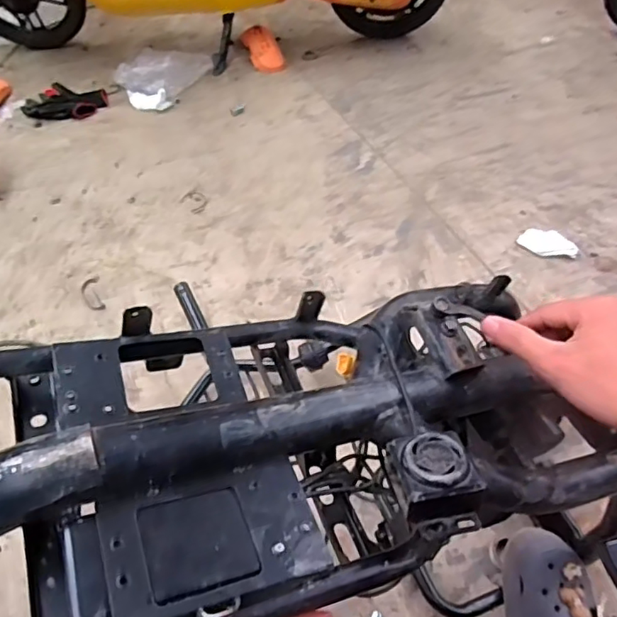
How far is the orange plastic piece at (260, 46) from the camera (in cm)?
179.8
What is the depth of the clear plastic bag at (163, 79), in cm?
169.6
